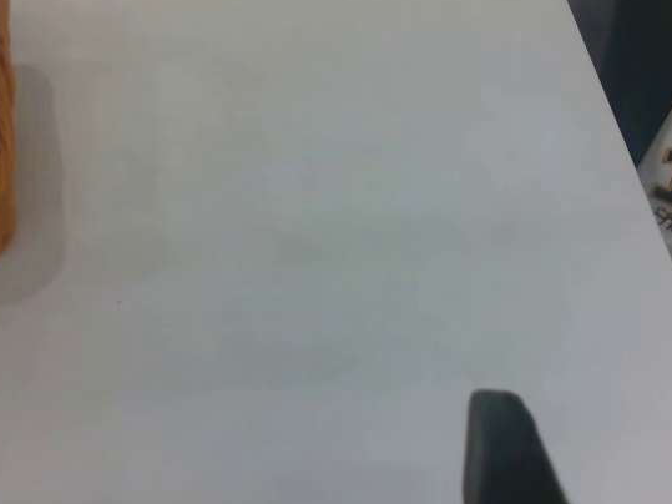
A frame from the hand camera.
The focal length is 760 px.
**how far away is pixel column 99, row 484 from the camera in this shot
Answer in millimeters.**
403 mm.

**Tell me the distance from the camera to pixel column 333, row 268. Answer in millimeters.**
482 mm.

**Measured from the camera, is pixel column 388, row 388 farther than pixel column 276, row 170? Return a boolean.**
False

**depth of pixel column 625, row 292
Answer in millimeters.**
488 mm.

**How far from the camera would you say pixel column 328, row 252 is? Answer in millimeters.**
489 mm.

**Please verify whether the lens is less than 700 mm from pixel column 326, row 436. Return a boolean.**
True

